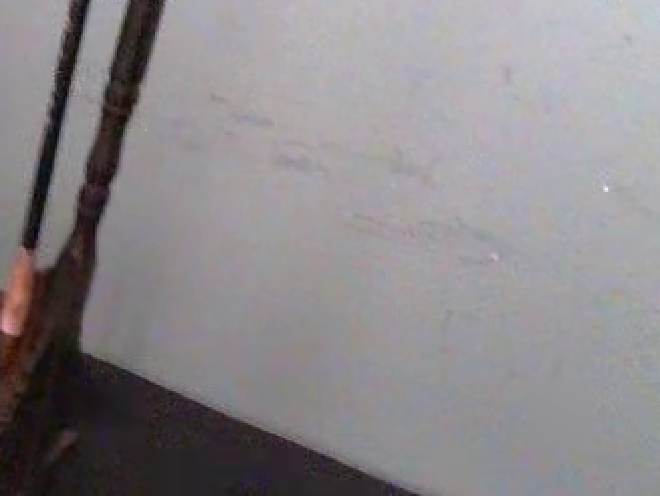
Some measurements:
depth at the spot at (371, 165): 441 millimetres
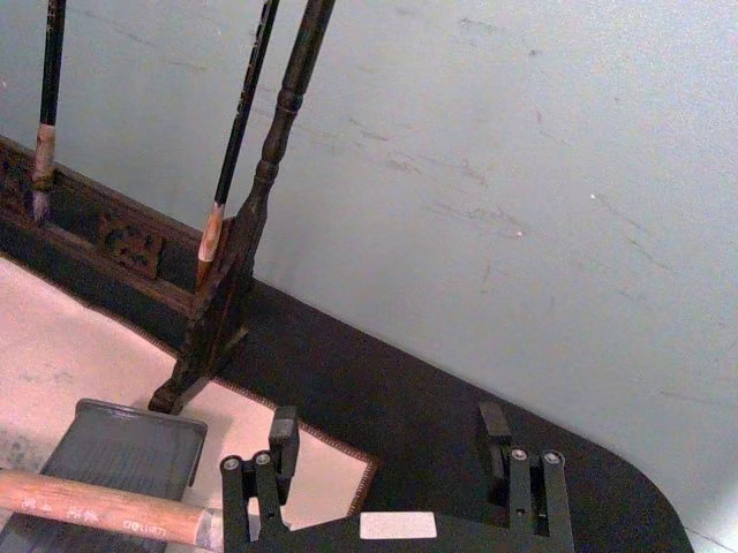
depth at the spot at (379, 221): 423 millimetres
